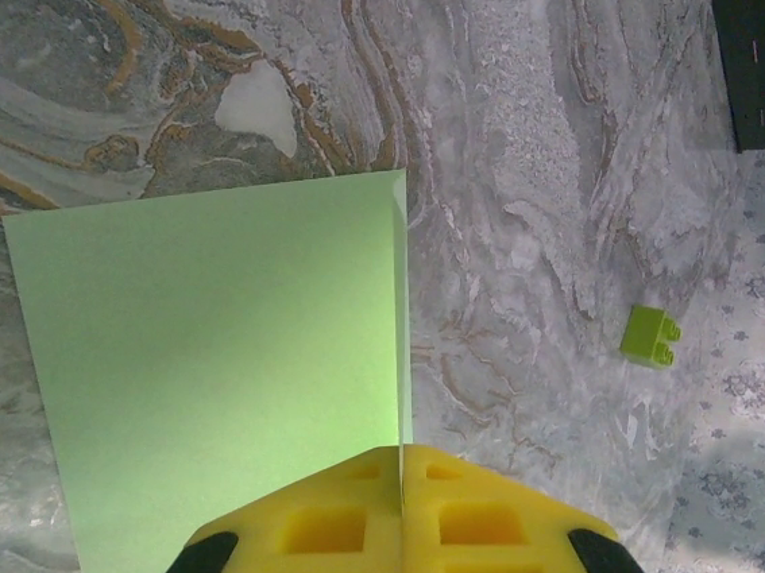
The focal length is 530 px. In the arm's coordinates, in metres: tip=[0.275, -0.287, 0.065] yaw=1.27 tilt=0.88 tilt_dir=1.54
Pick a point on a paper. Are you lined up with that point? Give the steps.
Paper: pixel (216, 332)
Going straight down, the gripper lands at: (246, 397)
Offset right in the image ≈ -0.005 m
Offset up in the image ≈ 0.017 m
Image right, in the arm's axes = (cos(yaw), sin(yaw)) = (cos(1.27), sin(1.27)) = (0.296, 0.955)
Image up, in the arm's axes = (-sin(yaw), cos(yaw)) = (-0.955, 0.296)
Move = offset right × image right + offset up × image up = -0.005 × (0.296, 0.955) + 0.017 × (-0.955, 0.296) = (-0.018, 0.000) m
Target = tip + move = (0.275, -0.287) + (-0.018, 0.000) = (0.257, -0.287) m
Distance to move = √((-0.018)² + 0.000²) = 0.018 m
Lined up (within 0.02 m)? 0.018 < 0.02, so yes
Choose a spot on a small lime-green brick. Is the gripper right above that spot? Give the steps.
Small lime-green brick: pixel (650, 328)
Going straight down, the gripper lands at: (246, 397)
Offset right in the image ≈ 0.271 m
Offset up in the image ≈ -0.051 m (as if seen from straight overhead; perspective puts the point's pixel above the landing spot)
Image right, in the arm's axes = (cos(yaw), sin(yaw)) = (cos(1.27), sin(1.27)) = (0.296, 0.955)
Image up, in the arm's axes = (-sin(yaw), cos(yaw)) = (-0.955, 0.296)
Move = offset right × image right + offset up × image up = 0.271 × (0.296, 0.955) + (-0.051) × (-0.955, 0.296) = (0.129, 0.244) m
Target = tip + move = (0.275, -0.287) + (0.129, 0.244) = (0.404, -0.043) m
Distance to move = √(0.129² + 0.244²) = 0.276 m
Lined up (within 0.02 m)? 0.276 ≥ 0.02, so no
